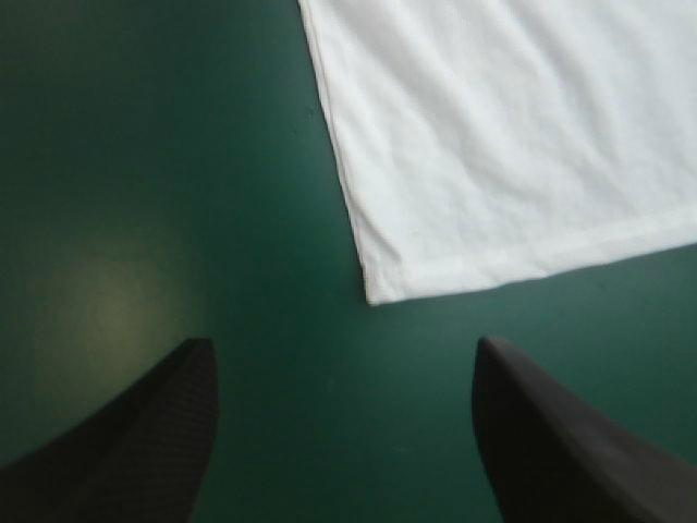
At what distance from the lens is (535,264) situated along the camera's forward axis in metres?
0.28

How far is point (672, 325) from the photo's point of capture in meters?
0.29

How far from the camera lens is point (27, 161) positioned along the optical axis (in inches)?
11.23

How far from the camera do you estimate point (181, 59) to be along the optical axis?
291 millimetres

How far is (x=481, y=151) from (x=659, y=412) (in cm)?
16.5

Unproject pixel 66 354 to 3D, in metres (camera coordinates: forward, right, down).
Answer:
(0.279, -0.142, 0.062)

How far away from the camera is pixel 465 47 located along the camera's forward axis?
0.954 feet

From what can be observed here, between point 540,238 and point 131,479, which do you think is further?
point 540,238

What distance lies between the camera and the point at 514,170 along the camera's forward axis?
0.28 meters

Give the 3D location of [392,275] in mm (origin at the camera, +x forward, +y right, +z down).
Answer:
(278, 25, 21)

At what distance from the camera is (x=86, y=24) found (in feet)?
0.96

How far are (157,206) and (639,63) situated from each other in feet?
0.87

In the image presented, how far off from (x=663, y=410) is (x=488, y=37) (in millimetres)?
217

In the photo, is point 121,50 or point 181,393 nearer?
point 181,393

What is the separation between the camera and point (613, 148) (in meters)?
0.28

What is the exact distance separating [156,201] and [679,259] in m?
0.28
